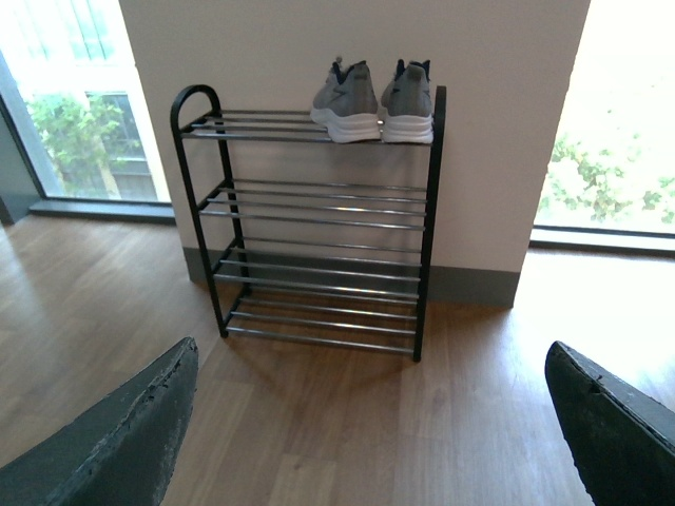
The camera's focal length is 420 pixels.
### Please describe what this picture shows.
A pair of grey shoes with white soles sits on top of a black metal rack against a pale wall, with a wood-look floor, windows on both sides and two dark gripper fingers in the foreground.

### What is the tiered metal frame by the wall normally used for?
It is normally used for storing shoes.

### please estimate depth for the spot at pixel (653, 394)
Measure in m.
The distance from the camera to the spot at pixel (653, 394) comes out to 0.910 meters.

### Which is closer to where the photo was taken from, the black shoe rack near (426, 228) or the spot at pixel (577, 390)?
In the depth comparison of the black shoe rack near (426, 228) and the spot at pixel (577, 390), the closer one is the spot at pixel (577, 390).

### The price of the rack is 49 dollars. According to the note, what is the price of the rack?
49 dollars

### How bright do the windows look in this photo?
The windows look very bright and washed out, especially the one on the right.

